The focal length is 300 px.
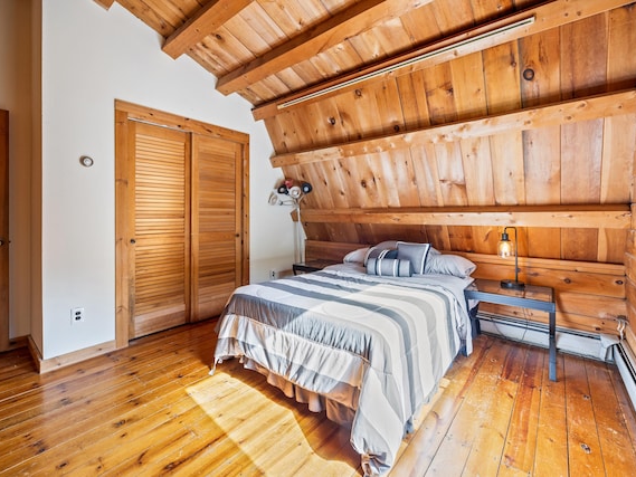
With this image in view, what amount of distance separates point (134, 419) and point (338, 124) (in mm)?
3009

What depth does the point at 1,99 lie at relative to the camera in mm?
2685

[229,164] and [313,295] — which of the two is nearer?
[313,295]

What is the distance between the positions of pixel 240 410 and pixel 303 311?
737 millimetres

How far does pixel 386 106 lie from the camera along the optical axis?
2.82 metres

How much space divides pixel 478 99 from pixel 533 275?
5.67 feet

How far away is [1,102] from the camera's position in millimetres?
2687

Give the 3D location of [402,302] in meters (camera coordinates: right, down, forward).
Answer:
(0.57, 0.43, 1.99)

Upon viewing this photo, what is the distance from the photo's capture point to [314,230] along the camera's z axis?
4492mm

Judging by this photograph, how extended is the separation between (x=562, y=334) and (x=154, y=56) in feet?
15.2

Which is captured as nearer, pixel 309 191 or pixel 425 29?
pixel 425 29

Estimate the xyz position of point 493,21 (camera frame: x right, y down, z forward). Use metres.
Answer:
(1.17, -1.44, 1.95)

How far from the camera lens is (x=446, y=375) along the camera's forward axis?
2.28 metres

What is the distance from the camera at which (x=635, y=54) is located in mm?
1784

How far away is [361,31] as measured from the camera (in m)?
2.28

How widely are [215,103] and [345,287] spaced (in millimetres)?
2586

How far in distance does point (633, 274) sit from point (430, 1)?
243 centimetres

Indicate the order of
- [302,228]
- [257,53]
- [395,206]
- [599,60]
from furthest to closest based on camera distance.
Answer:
[302,228], [395,206], [257,53], [599,60]

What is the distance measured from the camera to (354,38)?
8.04 feet

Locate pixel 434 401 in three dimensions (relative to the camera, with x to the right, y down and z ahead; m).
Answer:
(0.77, 1.08, 1.96)

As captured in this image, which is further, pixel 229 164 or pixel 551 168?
pixel 229 164

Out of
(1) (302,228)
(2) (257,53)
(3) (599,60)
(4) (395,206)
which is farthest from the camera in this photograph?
(1) (302,228)

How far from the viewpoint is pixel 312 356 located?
5.69 feet
